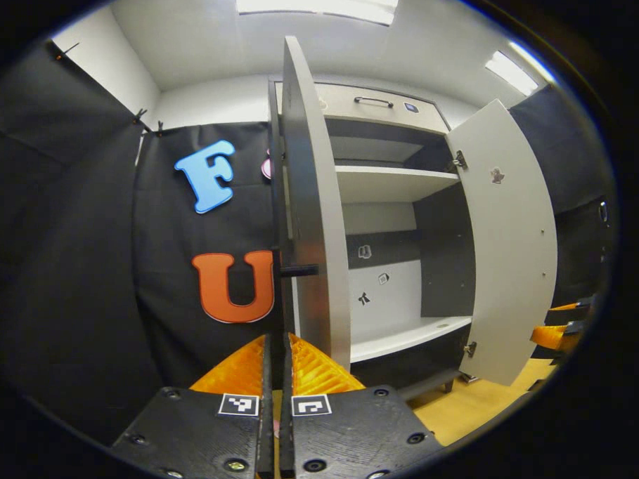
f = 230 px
Please tell me the depth of the spot at pixel 136,317 as seen from the camera. Tell me briefly.
Answer: I'd estimate 49.9 centimetres.
Work out which of the spot at pixel 228,133 and the spot at pixel 166,88 is closer to the camera. Tell me briefly.
Answer: It looks like the spot at pixel 228,133 is nearer.
How far from the camera would you say the spot at pixel 414,178 is? Tell me briefly.
Answer: Close to 46.8 centimetres.
I want to know how far the spot at pixel 208,225 is from the camera. Tell me briefly.
Answer: It's 69.1 centimetres away.
Determine the distance from the spot at pixel 414,178 to the spot at pixel 159,280. Tell me briefly.
Answer: It comes to 81.9 centimetres.
Check: the spot at pixel 159,280 nearer than 100 centimetres to camera?
Answer: Yes
In three-dimensional space, how far apart are the spot at pixel 388,296 and the spot at pixel 208,225? Tell me briefly.
Answer: Around 65.3 centimetres, point to point.
